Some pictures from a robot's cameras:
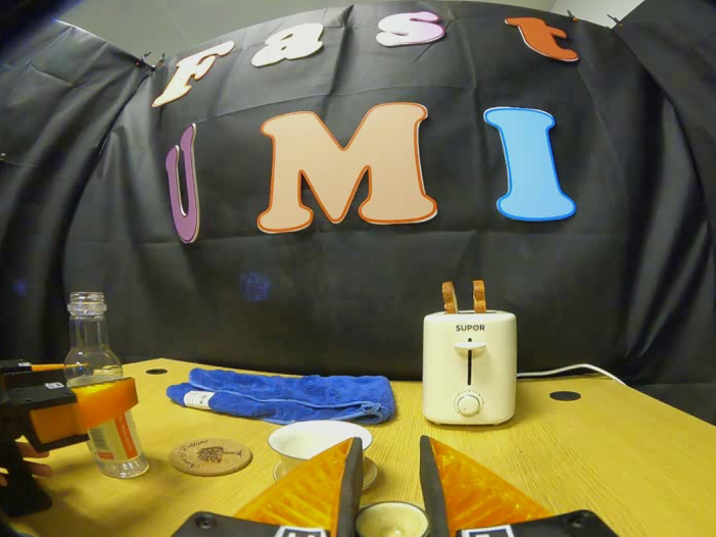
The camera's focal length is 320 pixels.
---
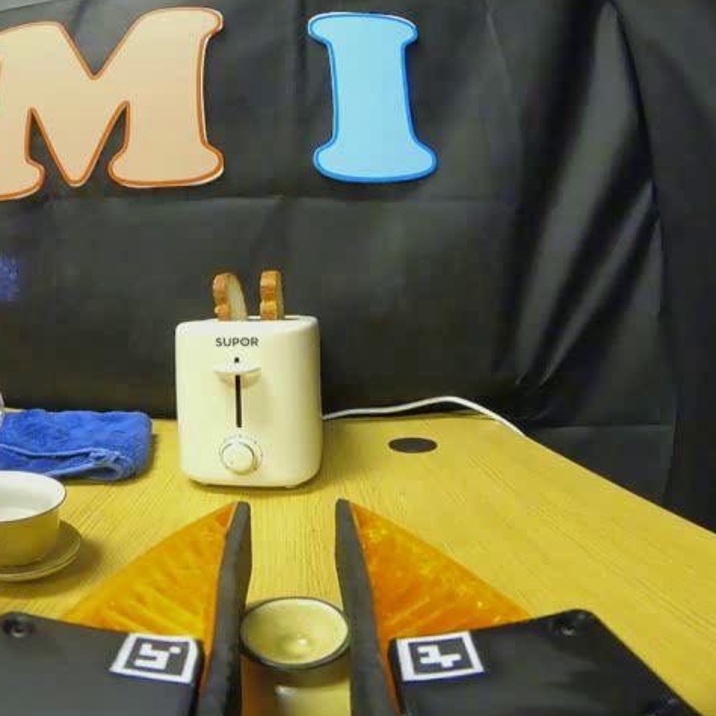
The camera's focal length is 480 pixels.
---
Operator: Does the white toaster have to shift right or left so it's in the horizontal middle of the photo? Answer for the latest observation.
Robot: right
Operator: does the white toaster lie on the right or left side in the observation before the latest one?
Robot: right
